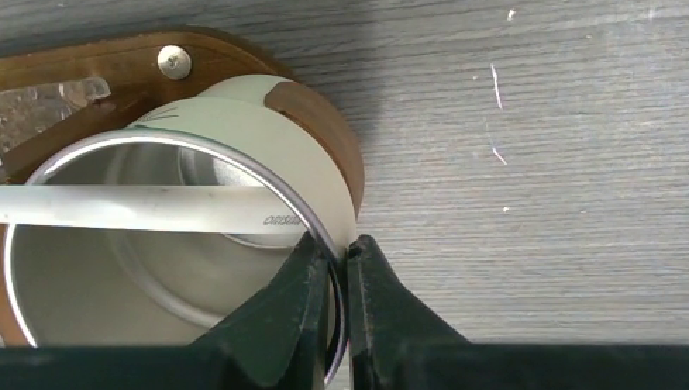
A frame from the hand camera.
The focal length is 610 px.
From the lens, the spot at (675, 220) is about 22.2 cm away.
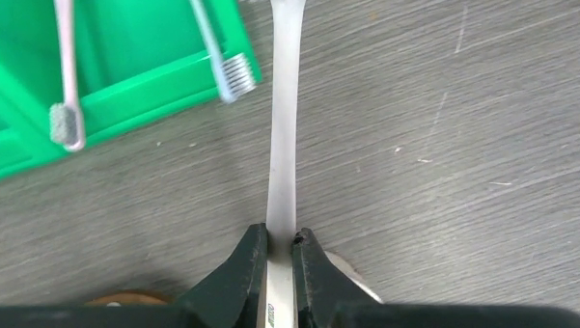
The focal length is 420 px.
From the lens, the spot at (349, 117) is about 25.8 cm away.
